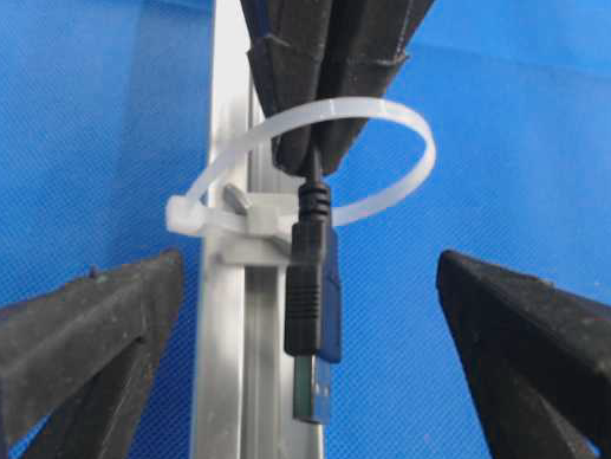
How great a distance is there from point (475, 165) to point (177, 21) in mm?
108

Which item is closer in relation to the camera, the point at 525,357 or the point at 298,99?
the point at 525,357

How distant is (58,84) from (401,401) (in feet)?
0.448

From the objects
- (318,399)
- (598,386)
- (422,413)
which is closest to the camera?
(598,386)

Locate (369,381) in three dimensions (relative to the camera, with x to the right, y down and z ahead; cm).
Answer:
(1.7, 4.0, 19.9)

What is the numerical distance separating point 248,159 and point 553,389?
117 millimetres

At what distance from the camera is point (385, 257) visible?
0.219 m

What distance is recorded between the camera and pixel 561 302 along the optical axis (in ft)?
0.358

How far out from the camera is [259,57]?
0.150m

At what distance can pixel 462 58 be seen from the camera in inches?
10.47

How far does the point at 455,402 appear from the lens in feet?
0.658

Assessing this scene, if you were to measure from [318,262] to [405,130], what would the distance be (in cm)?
11.2

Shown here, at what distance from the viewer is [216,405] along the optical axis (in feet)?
0.516

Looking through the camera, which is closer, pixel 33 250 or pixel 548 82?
pixel 33 250

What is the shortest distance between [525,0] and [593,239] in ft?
0.341

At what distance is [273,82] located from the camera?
150mm

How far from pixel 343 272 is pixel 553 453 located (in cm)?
10.9

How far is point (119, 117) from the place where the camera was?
0.225m

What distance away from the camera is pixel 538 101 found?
0.263 m

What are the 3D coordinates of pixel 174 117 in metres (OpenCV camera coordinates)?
(-0.040, -0.034, 0.229)

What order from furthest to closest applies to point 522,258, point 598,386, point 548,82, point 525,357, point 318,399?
point 548,82, point 522,258, point 318,399, point 525,357, point 598,386

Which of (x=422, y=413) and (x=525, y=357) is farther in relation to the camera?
(x=422, y=413)

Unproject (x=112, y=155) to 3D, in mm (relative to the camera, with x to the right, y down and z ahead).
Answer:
(-56, -21, 218)
